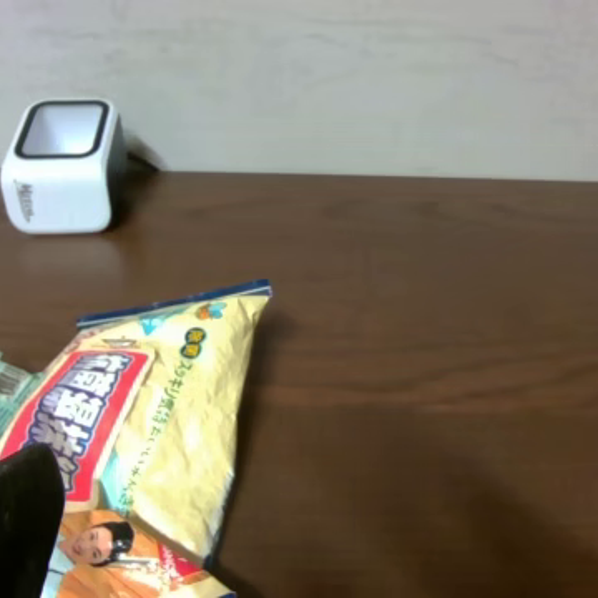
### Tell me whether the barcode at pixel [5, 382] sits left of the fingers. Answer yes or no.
yes

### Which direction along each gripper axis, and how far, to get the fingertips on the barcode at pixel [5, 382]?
6.9in to the left; 3.6in down; 6.8in forward

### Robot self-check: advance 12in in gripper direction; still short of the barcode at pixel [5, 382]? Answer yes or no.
no

